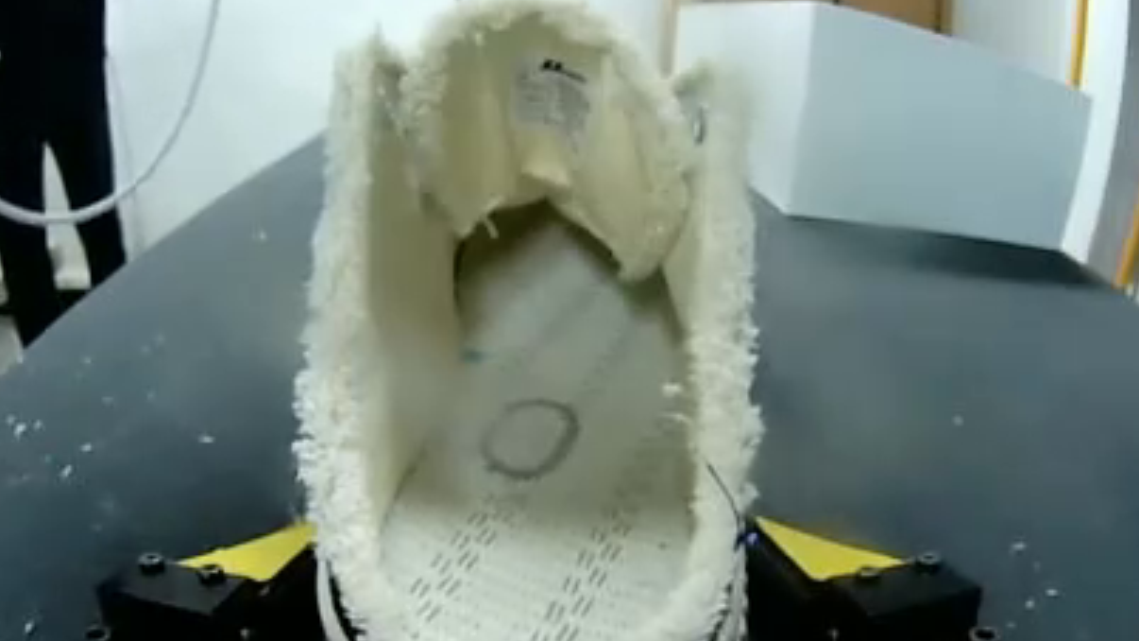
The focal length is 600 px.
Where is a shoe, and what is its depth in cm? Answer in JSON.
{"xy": [528, 421], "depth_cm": 15.2}
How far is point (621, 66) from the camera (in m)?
0.134
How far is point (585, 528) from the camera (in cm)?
11.9
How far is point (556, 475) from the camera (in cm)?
13.4
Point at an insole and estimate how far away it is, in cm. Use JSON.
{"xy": [534, 540], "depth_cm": 11.5}
